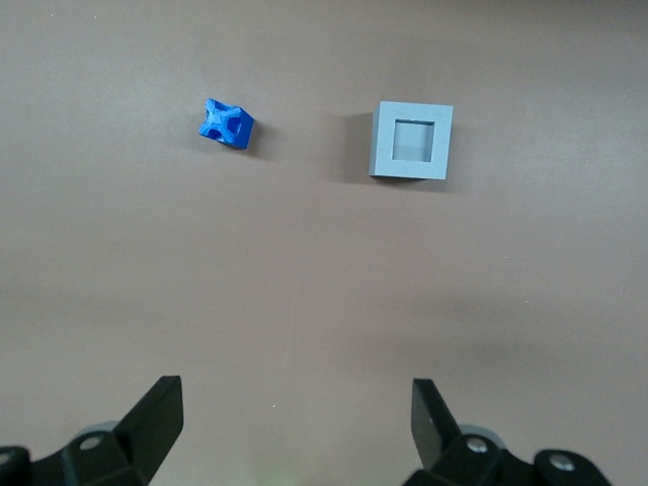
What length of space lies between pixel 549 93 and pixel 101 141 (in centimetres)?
64.2

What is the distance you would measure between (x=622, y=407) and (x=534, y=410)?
0.14m

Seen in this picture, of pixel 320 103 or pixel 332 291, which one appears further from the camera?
pixel 332 291

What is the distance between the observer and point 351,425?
62.2 centimetres

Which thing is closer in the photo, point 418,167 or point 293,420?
point 418,167

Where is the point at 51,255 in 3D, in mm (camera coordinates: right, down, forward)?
(-411, 18, 572)

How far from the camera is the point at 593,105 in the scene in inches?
21.92

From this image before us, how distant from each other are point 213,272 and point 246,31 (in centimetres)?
34.3

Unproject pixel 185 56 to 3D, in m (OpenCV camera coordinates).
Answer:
(-0.197, -0.259, 0.535)

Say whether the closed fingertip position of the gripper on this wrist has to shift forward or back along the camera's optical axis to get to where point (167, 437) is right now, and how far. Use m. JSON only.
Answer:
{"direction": "back", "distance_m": 0.027}

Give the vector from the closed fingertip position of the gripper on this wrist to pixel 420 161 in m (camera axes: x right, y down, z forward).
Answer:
(0.127, -0.158, 0.343)

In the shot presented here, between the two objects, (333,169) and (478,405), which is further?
(478,405)

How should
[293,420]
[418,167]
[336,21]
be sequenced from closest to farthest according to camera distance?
1. [418,167]
2. [336,21]
3. [293,420]

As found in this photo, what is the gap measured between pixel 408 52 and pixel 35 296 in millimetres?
652

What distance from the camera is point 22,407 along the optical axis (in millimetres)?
607

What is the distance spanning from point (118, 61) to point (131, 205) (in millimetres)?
198

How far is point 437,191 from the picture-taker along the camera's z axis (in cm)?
57.1

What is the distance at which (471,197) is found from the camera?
57.3 cm

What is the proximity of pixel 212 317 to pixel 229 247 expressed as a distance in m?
0.11

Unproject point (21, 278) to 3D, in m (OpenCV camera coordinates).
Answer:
(-0.458, 0.053, 0.576)

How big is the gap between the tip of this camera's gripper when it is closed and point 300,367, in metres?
0.47

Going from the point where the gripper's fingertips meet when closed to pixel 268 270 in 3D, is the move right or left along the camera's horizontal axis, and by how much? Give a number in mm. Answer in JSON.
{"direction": "left", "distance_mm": 79}

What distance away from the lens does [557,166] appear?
569 mm

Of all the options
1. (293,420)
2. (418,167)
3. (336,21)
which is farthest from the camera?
(293,420)

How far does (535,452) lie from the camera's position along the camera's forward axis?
63.0cm

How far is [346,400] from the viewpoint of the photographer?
2.019 ft

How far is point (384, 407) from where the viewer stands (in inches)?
24.33
